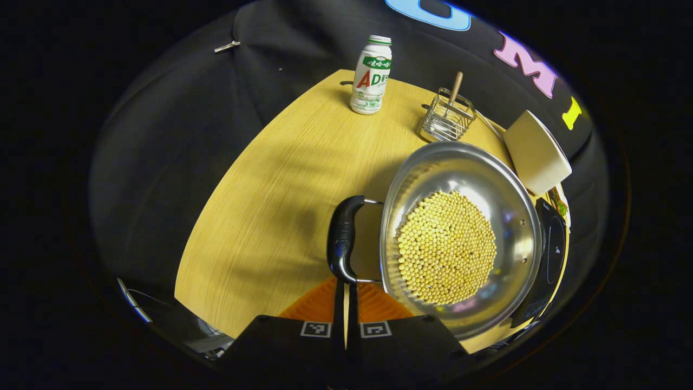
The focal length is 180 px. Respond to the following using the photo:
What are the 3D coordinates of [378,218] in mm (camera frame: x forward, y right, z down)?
(212, 41, 27)

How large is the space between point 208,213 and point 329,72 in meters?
0.642

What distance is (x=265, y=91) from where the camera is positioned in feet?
1.623

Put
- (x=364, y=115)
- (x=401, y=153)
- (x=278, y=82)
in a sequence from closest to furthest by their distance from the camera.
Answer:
(x=401, y=153), (x=364, y=115), (x=278, y=82)

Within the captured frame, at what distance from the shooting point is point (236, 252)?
170 millimetres

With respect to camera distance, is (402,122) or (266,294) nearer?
(266,294)

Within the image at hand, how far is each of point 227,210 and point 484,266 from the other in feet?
1.261

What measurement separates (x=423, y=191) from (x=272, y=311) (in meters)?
0.258

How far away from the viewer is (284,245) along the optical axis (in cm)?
18.4

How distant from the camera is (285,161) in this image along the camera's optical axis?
0.779 ft

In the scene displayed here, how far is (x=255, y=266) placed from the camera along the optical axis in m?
0.167

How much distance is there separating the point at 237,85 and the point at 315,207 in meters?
0.615

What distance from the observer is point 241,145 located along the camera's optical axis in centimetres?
57.4

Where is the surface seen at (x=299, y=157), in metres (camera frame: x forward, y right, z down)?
(0.243, -0.068, -0.069)

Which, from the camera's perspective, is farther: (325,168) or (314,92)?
(314,92)

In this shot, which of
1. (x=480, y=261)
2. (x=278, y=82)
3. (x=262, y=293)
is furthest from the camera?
(x=278, y=82)

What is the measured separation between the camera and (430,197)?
225 mm

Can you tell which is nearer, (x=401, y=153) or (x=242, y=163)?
(x=242, y=163)

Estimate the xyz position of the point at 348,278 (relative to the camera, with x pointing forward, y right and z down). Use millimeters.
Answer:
(117, 2, 67)

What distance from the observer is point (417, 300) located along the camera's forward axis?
16.1 centimetres

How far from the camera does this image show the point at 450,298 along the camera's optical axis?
0.161 metres

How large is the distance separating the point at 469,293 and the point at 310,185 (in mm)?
288

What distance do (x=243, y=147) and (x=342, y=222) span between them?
66.8 cm
